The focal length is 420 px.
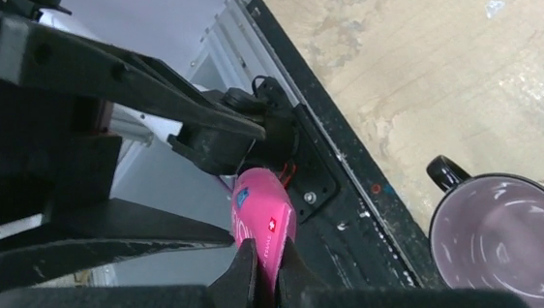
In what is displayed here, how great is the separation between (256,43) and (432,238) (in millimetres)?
413

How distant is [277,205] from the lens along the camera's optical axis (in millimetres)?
130

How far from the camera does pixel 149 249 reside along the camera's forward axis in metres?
0.201

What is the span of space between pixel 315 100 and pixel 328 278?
0.686 ft

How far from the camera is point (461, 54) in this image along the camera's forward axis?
38.9cm

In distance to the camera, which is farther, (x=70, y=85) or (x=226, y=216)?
(x=226, y=216)

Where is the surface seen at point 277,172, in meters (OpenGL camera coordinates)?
(0.006, -0.023, -0.519)

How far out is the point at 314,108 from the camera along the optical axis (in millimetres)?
516

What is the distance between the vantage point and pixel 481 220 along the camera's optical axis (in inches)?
12.81

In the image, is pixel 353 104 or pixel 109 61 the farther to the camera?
pixel 353 104

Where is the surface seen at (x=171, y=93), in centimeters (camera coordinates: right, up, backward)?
(-4.5, 2.7, -18.8)

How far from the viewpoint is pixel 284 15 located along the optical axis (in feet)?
1.918

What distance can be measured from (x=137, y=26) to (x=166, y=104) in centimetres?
53.2

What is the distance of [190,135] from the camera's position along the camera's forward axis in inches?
16.69

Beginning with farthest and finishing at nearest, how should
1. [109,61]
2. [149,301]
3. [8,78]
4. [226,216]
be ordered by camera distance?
[226,216]
[109,61]
[8,78]
[149,301]

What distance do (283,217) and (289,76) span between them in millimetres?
450

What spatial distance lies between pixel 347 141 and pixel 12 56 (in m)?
0.374

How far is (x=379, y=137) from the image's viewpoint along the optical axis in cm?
43.9

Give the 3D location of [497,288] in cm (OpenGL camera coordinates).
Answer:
(16.6, -9.9, -31.1)

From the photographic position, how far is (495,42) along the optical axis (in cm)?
36.8

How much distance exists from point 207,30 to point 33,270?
60.1 centimetres

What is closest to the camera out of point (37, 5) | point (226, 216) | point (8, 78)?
point (8, 78)

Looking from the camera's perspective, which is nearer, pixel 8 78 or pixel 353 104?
pixel 8 78
